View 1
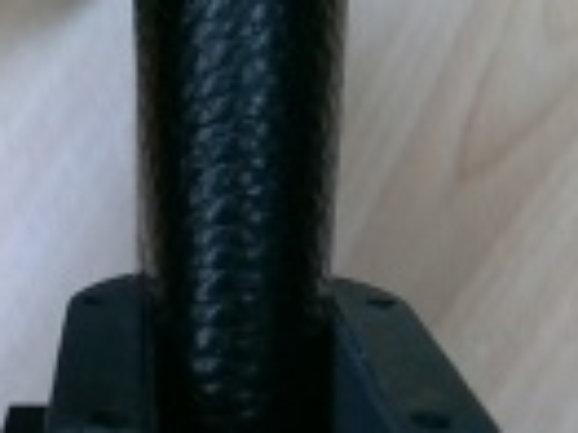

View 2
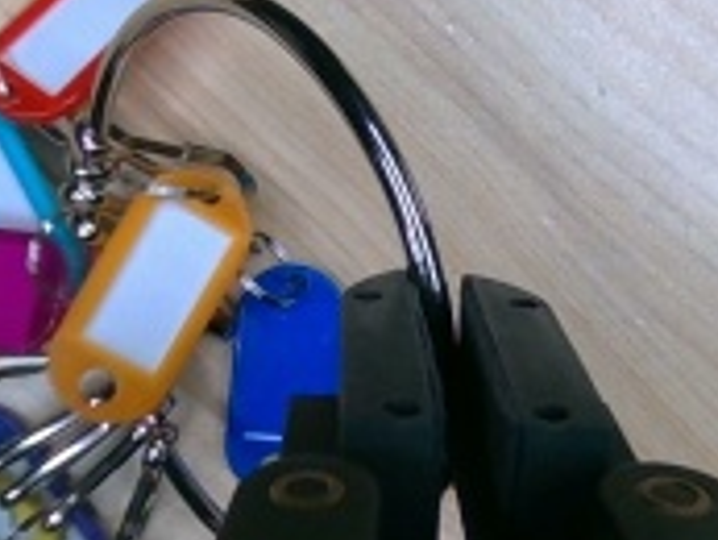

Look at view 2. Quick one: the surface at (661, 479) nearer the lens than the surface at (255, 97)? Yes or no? yes
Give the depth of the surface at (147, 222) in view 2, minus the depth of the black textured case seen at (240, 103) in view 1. 6.0 cm
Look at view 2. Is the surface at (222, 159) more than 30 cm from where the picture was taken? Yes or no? no
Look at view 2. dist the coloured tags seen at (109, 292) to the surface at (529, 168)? 8.7 cm
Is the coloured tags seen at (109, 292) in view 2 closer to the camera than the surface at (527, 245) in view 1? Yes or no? yes
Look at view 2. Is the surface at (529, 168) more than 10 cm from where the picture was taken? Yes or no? yes
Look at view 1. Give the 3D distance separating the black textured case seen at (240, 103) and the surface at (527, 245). 11.1 cm
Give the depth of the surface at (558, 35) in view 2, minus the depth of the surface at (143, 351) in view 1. 9.2 cm
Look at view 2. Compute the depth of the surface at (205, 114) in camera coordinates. 17.7 cm
